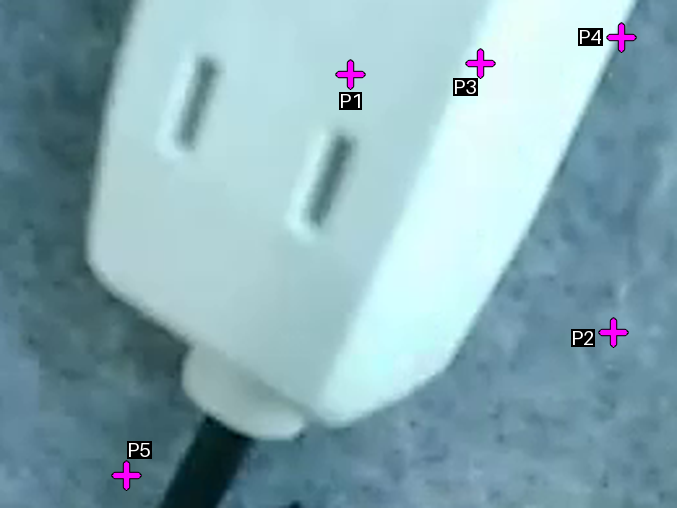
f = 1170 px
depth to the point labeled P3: 3.1 in
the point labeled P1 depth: 3.2 in
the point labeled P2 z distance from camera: 4.1 in
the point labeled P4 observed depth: 3.7 in
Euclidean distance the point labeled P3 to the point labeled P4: 0.9 in
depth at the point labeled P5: 4.4 in
